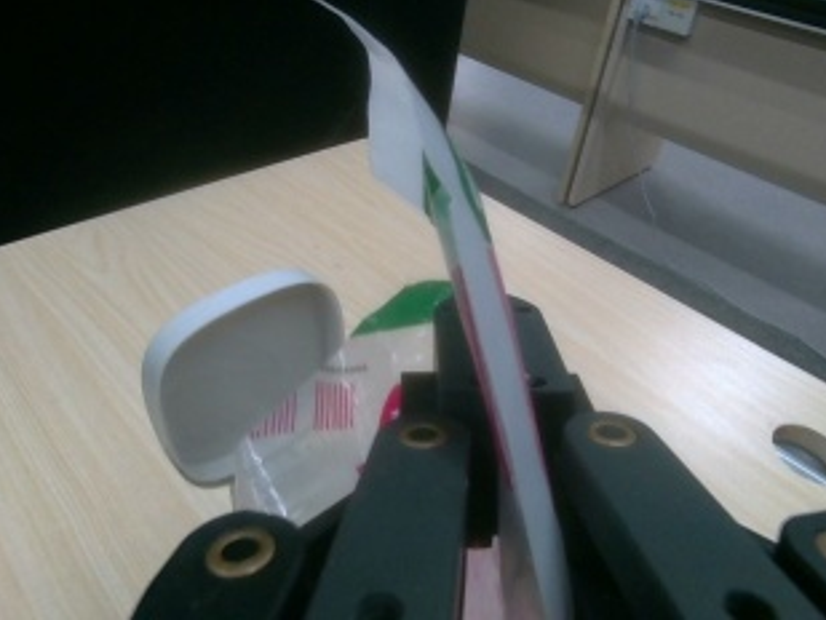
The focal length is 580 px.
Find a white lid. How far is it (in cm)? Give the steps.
Pixel: (244, 346)
Endpoints: (161, 442), (305, 273)
Span in the image = sqrt((305 - 161)**2 + (442 - 273)**2) = 222 px
True span ~ 7.2 cm
Distance = focal length * true span / span in the image = 580 * 7.2 / 222 = 18.8 cm
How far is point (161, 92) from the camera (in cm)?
83.8
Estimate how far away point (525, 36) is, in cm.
164.6
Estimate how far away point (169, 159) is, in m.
0.892
